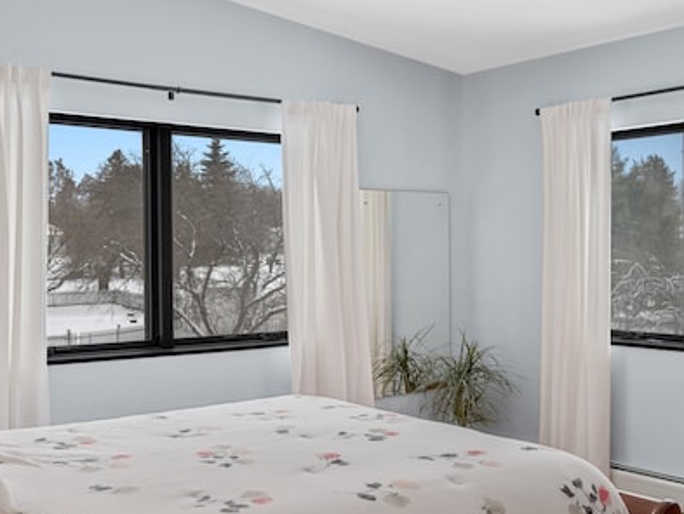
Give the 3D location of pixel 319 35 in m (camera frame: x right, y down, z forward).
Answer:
(-0.13, -1.24, 4.56)

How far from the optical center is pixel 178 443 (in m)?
2.53

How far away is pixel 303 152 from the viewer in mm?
4370

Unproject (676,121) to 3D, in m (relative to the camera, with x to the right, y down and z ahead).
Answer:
(1.72, -0.70, 4.25)

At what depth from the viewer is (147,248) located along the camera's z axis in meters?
4.05

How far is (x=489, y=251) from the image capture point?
520 cm

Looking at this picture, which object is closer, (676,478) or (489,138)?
(676,478)

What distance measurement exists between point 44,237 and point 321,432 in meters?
1.63

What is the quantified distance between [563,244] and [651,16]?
128cm

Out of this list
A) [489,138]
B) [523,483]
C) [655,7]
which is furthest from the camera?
[489,138]

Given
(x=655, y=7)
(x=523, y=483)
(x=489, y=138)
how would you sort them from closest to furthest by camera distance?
(x=523, y=483) → (x=655, y=7) → (x=489, y=138)

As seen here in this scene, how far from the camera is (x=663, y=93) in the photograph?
14.0 ft

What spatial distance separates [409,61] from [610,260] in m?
1.72

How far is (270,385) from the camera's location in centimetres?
437

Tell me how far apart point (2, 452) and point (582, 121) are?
11.3 feet

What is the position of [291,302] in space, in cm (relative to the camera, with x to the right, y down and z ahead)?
(-27, 24, 429)

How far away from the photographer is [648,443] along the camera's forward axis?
14.3ft

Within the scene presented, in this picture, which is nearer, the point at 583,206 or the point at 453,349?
the point at 583,206

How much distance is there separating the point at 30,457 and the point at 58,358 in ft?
4.69

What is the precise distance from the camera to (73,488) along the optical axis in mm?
2010

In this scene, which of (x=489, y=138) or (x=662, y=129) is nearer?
(x=662, y=129)

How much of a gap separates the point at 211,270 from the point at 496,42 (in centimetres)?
209

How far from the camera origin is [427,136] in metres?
5.15
